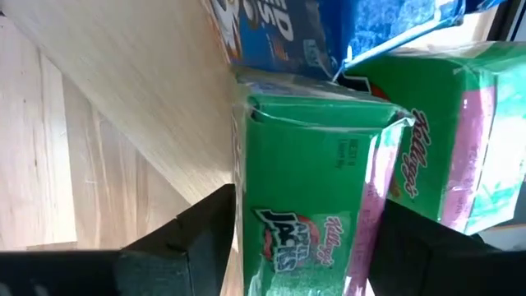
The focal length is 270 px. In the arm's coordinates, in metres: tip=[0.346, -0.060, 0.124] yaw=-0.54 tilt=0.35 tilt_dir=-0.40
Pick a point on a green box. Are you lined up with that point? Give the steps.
Green box: at (304, 215)
Going straight down, the gripper lands at: (294, 194)
Offset right in the image ≈ -0.013 m, after correcting for the viewing angle (in raw pixels, the point is right of the landing spot)
Offset up in the image ≈ 0.013 m, after correcting for the viewing angle (in raw pixels, the point is below the landing spot)
Image right, in the arm's axes = (cos(yaw), sin(yaw)) = (cos(-0.54), sin(-0.54)) = (0.858, -0.514)
Image up, in the arm's axes = (-sin(yaw), cos(yaw)) = (0.514, 0.858)
Move = offset right × image right + offset up × image up = -0.013 × (0.858, -0.514) + 0.013 × (0.514, 0.858) = (-0.004, 0.018) m
Target = tip + move = (0.346, -0.060) + (-0.004, 0.018) = (0.342, -0.042) m
Distance to move = √((-0.004)² + 0.018²) = 0.018 m
Lined up (within 0.02 m)? 0.018 < 0.02, so yes
